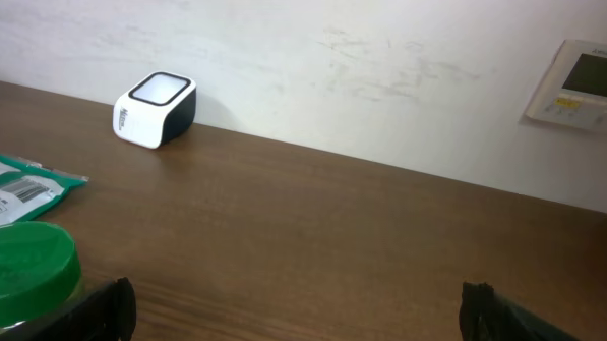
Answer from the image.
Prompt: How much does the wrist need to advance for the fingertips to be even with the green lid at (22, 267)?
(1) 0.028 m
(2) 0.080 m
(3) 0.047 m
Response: 2

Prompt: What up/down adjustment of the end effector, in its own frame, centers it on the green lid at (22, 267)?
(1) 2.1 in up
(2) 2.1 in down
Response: 2

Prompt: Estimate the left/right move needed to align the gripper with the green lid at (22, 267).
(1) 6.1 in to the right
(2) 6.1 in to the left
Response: 2

